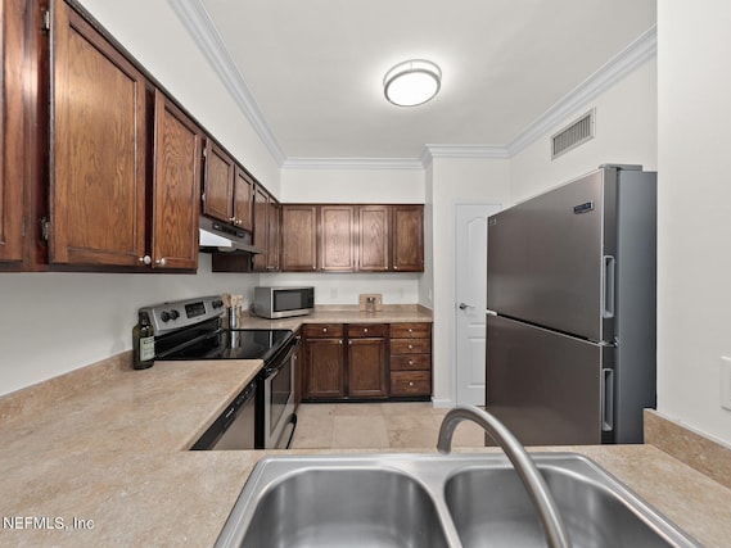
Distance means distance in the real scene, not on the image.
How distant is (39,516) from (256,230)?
2.22m

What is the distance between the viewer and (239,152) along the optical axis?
92.9 inches

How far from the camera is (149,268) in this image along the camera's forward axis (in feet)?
3.82

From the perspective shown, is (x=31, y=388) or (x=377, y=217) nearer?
(x=31, y=388)

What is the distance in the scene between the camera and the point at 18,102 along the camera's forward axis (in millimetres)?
669

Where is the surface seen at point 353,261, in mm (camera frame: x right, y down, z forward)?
(-147, -151, 3671)

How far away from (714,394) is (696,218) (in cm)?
40

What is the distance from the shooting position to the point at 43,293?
1093 millimetres

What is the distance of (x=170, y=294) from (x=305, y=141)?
208cm

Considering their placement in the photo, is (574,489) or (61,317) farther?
(61,317)

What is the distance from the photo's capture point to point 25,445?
2.71 ft

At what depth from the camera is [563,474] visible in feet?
2.47

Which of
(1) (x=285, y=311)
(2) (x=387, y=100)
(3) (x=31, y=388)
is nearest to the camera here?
(3) (x=31, y=388)

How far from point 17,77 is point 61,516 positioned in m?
0.91

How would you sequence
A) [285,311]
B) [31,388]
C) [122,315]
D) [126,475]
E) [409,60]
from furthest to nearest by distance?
[285,311] > [409,60] > [122,315] > [31,388] > [126,475]

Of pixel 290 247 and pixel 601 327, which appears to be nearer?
pixel 601 327

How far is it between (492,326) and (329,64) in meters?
1.98

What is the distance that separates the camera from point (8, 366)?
3.17 ft

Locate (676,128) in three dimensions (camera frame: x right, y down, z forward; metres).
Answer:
(0.79, -0.37, 0.82)

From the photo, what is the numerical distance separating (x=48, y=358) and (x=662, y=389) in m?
1.94

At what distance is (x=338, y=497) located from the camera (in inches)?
29.7

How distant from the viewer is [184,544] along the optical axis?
524 mm

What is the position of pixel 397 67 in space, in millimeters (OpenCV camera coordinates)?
(204, -1358, 2063)
